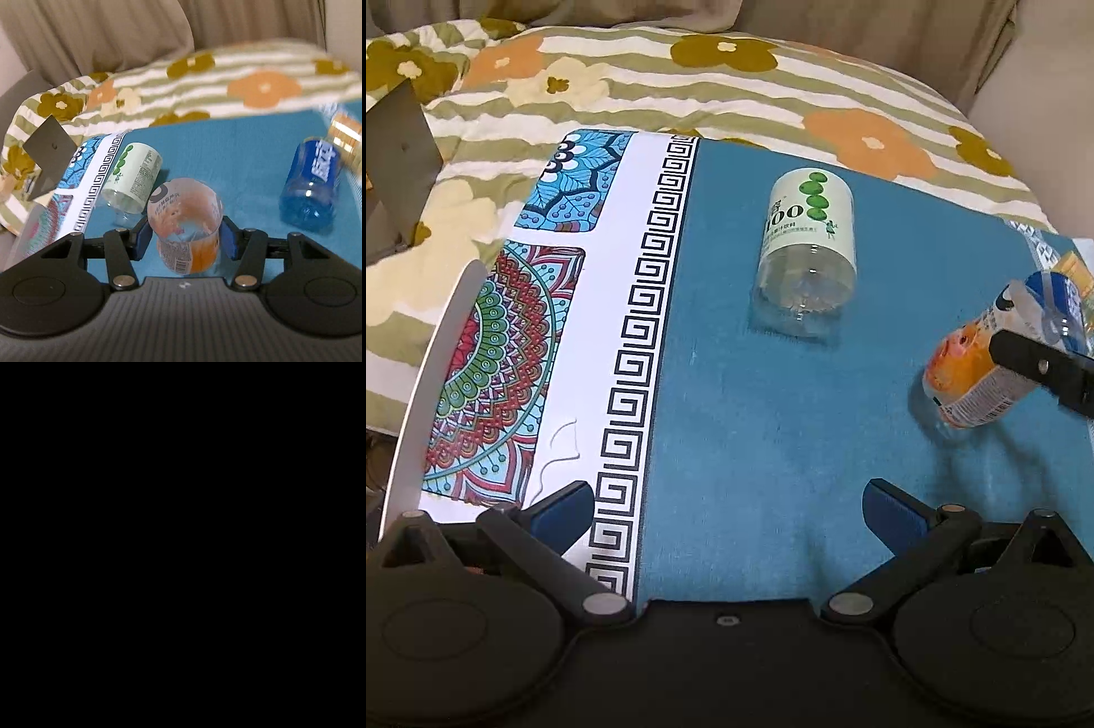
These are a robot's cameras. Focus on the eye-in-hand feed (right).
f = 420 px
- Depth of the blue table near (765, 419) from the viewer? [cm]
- 24.3 cm
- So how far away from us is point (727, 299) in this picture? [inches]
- 11.0 in
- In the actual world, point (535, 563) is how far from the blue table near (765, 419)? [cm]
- 18.5 cm
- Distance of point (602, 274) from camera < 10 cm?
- no
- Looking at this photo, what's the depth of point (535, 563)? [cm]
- 6.8 cm
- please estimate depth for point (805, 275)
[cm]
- 24.3 cm
